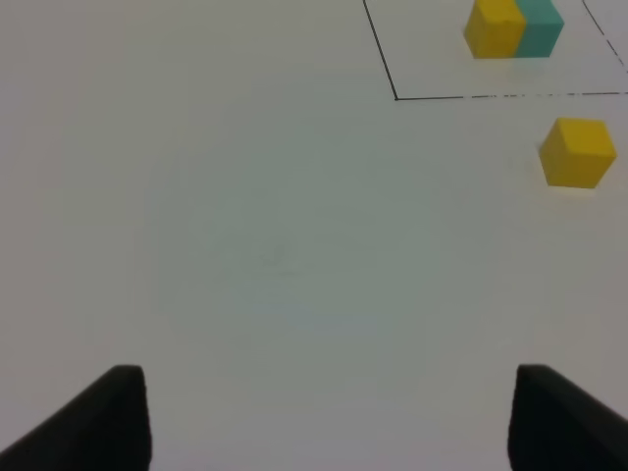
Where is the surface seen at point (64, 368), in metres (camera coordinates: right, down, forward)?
(-0.153, 0.084, 0.369)

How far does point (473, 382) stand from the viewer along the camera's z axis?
381mm

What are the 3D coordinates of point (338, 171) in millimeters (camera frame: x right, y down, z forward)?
(20, -50, 486)

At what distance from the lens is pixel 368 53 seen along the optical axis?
23.05 inches

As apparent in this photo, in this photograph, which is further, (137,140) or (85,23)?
(85,23)

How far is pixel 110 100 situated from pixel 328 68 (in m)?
0.20

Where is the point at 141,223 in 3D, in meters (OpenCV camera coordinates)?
(-0.126, -0.007, 0.442)

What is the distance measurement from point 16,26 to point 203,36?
176 mm

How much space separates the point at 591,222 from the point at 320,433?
273mm

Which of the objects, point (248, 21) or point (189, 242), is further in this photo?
point (248, 21)

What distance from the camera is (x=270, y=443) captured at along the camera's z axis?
349 millimetres

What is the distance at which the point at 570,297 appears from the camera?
425mm

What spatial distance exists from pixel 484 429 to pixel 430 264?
0.396 feet

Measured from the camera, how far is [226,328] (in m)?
0.39

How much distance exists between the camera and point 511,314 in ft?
1.36

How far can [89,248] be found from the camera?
1.395ft

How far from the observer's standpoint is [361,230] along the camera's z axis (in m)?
0.45

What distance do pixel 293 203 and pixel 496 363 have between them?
18.6 centimetres

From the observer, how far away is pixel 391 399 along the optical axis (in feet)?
1.21

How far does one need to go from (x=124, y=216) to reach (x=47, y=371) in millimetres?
125

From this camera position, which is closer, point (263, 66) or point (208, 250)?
point (208, 250)

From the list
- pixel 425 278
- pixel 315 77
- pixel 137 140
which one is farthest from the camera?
pixel 315 77

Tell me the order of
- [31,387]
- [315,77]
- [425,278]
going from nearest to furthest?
1. [31,387]
2. [425,278]
3. [315,77]
